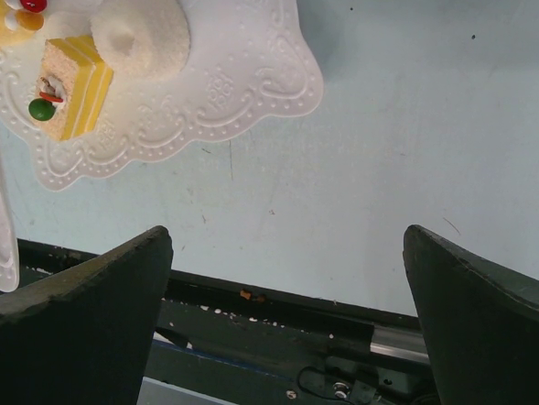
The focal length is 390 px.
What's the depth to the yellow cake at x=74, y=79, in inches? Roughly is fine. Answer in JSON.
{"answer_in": 9}
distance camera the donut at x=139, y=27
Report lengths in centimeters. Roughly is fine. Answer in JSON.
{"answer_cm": 22}
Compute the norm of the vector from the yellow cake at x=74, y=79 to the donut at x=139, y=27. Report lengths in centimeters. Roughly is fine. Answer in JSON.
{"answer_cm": 6}
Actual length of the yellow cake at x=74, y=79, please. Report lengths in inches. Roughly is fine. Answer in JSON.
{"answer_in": 3}
